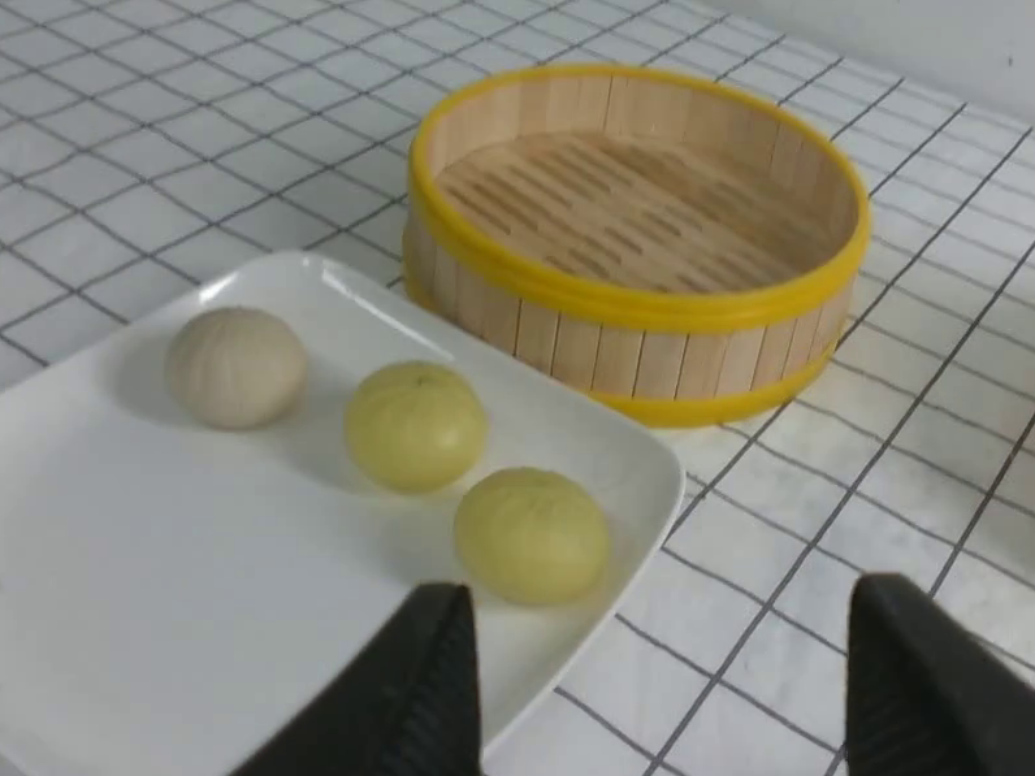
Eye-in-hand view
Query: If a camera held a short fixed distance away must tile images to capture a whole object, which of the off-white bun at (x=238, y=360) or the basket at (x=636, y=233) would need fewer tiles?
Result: the off-white bun
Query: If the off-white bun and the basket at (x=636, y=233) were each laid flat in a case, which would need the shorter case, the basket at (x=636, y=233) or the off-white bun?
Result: the off-white bun
